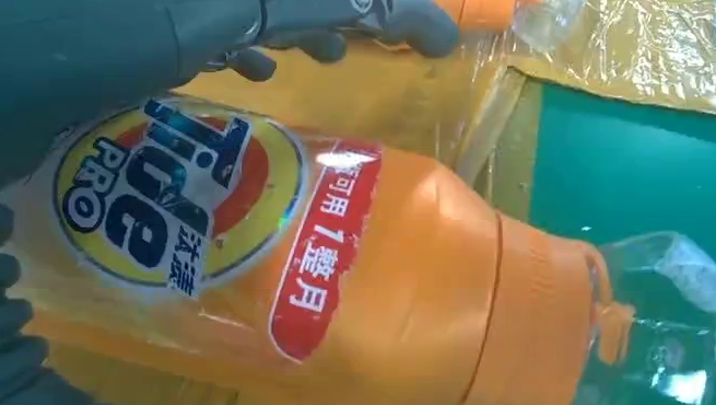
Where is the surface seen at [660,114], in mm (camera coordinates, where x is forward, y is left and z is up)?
(182, -117, 34)

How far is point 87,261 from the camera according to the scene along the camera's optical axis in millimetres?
100

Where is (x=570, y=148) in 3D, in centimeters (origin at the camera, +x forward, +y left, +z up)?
(17.3, -7.8, 2.0)

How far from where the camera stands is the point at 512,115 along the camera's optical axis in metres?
0.182

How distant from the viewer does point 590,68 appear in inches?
7.58

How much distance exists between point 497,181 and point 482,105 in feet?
0.112

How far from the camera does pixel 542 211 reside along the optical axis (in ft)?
0.527

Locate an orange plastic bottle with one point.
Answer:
(366, 282)

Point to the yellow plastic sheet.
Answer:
(640, 51)

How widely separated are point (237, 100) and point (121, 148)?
0.087m

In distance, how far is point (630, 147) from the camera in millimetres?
173

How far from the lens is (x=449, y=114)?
0.595 feet

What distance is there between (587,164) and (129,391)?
0.166 meters

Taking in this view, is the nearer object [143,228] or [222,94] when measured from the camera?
[143,228]

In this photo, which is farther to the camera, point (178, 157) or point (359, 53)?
point (359, 53)

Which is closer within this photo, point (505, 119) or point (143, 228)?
point (143, 228)

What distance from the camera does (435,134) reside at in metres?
0.178

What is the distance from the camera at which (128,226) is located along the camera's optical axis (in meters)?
0.099
